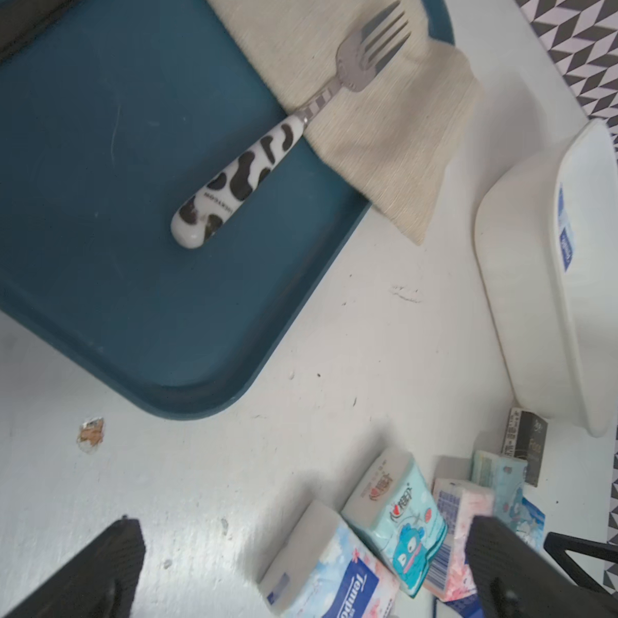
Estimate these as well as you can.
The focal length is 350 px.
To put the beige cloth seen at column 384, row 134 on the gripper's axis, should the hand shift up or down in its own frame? You'd move up.
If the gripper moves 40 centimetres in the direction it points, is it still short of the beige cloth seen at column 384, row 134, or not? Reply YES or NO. NO
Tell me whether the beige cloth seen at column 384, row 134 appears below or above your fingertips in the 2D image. In the 2D image, the beige cloth seen at column 384, row 134 is above the fingertips.
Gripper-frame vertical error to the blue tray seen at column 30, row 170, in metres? Move the gripper 0.079 metres up.
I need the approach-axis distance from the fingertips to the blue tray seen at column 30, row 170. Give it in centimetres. I'd say 7.0 centimetres.
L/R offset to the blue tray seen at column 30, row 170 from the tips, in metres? 0.089 metres to the left.
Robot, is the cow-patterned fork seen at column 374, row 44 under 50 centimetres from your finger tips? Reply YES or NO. YES
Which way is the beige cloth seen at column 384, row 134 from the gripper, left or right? Hmm, right.
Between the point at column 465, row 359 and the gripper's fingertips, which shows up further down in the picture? In the picture, the gripper's fingertips appear further down.
